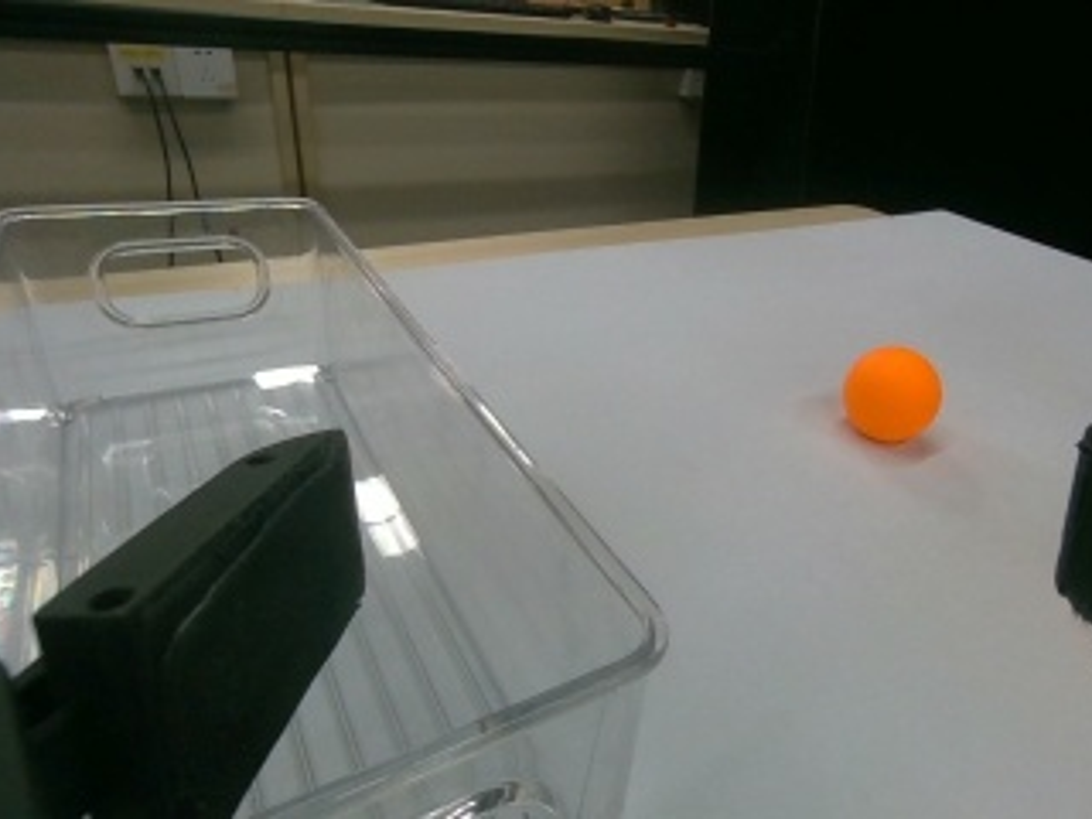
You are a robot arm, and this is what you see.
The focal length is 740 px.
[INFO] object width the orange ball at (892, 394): 0.040 m
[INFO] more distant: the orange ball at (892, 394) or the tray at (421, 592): The orange ball
